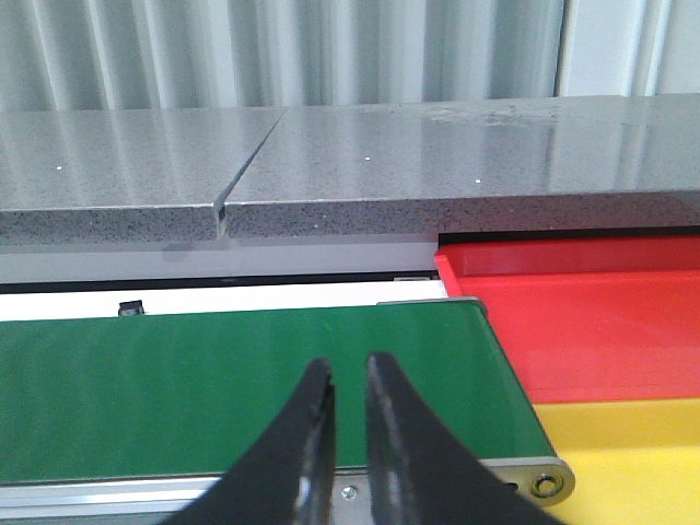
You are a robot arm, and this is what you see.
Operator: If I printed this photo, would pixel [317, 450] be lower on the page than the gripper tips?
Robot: Yes.
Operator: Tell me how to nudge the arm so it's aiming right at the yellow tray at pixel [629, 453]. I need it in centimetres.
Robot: 17.1 cm to the right, 16.2 cm down.
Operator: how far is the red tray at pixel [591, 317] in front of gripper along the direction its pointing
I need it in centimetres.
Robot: About 32.3 cm.
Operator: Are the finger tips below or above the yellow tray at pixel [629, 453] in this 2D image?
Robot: Above.
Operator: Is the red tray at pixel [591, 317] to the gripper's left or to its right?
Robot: Right.
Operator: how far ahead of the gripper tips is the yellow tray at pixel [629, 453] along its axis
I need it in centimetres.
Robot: About 16.6 cm.
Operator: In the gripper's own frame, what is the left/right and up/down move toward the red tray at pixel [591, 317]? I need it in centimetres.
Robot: 21.4 cm to the right, 15.2 cm down.
